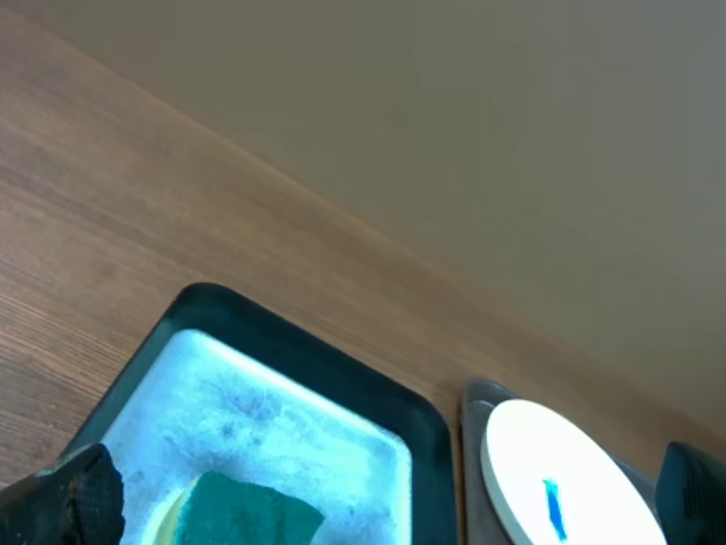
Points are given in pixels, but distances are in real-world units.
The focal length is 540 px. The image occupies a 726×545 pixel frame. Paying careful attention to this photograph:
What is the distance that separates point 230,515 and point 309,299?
0.761 ft

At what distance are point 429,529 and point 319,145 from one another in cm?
41.8

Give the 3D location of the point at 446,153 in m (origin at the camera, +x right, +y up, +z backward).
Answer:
(0.092, 0.131, -0.595)

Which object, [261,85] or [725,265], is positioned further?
[725,265]

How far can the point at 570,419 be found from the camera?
545 millimetres

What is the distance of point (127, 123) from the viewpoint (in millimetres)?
492

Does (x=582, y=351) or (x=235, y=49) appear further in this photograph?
(x=582, y=351)

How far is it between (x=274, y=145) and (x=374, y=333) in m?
0.26

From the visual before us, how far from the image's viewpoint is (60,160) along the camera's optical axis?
0.40 meters

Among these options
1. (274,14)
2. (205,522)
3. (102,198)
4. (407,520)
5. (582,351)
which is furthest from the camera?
(582,351)

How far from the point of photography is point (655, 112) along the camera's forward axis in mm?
562

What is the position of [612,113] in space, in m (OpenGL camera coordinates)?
(0.267, 0.170, -0.565)

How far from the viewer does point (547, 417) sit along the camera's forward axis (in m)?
0.47

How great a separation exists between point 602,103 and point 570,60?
59 mm

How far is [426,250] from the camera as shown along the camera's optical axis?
655 millimetres

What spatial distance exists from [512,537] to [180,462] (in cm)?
21.9

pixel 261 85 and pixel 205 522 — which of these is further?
pixel 261 85

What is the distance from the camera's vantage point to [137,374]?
0.926 ft

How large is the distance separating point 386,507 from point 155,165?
334mm

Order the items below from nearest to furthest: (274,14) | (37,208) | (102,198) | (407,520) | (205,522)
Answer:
(205,522) → (407,520) → (37,208) → (102,198) → (274,14)

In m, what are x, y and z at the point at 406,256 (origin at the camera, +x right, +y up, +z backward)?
(0.051, 0.018, -0.623)

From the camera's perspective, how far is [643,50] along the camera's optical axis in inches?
20.93

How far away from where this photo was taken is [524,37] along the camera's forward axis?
1.746 feet
